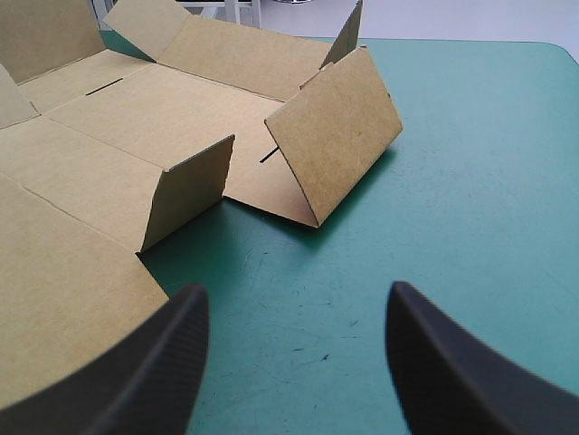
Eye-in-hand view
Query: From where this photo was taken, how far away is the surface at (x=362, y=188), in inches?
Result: About 17 in from the camera.
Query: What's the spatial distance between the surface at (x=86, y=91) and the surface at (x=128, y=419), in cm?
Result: It's about 57 cm.
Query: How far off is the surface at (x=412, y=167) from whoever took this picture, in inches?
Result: Around 18 in.
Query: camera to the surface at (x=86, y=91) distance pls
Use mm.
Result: Maybe 565 mm.
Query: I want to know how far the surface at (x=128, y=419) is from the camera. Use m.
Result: The camera is 0.07 m from the surface at (x=128, y=419).
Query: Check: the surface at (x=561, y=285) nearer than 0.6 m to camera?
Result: yes
